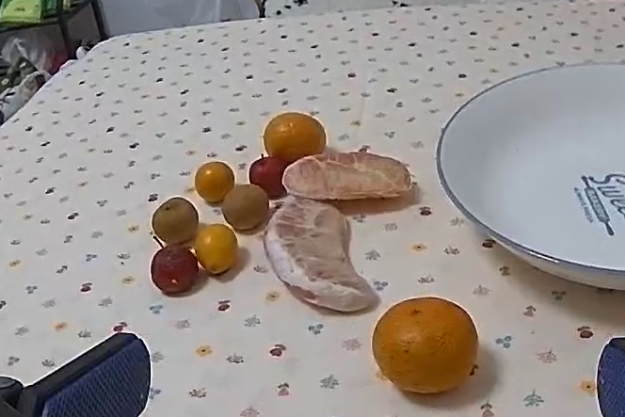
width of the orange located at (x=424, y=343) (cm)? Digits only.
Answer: 4.2
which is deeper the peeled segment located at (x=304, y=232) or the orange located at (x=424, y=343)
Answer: peeled segment
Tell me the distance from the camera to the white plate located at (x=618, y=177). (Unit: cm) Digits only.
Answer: 39.0
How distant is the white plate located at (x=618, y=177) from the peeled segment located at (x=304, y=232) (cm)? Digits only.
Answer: 18.2
